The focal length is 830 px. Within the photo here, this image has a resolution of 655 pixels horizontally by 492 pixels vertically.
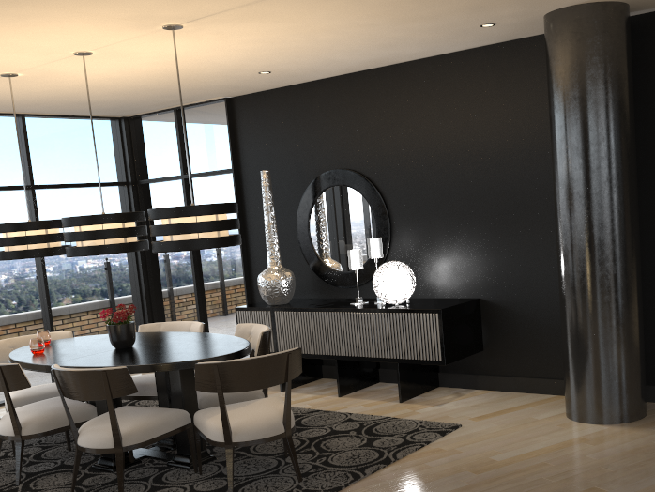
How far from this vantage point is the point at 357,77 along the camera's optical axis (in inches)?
286

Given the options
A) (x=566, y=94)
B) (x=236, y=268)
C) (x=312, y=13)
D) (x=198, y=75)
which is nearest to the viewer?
(x=312, y=13)

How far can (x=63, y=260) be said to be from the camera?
8619 millimetres

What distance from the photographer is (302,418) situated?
631 centimetres

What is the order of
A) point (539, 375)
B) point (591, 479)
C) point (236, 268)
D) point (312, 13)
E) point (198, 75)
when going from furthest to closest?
point (236, 268), point (198, 75), point (539, 375), point (312, 13), point (591, 479)

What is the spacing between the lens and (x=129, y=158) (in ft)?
30.0

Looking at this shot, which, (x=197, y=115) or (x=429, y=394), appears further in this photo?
(x=197, y=115)

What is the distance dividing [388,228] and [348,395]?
1.48 metres

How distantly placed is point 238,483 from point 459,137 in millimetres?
3303

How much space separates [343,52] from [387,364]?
2.73 metres

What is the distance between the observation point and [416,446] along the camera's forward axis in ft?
17.3

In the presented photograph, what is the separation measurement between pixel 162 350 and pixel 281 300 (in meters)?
2.18

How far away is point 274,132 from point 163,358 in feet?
11.0

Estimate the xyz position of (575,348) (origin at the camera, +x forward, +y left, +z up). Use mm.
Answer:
(5469, -1678, -692)

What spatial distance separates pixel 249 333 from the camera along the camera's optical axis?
6087 millimetres

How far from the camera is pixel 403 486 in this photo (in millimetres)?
4580

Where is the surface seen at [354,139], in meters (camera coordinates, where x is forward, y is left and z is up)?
(7.36, -0.24, 0.93)

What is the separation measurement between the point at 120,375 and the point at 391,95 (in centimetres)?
350

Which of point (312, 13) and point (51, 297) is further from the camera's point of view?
point (51, 297)

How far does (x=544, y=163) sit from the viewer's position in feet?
20.4

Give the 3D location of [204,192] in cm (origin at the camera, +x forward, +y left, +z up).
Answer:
(863, 125, 54)

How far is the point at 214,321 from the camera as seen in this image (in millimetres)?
8729

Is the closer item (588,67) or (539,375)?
(588,67)
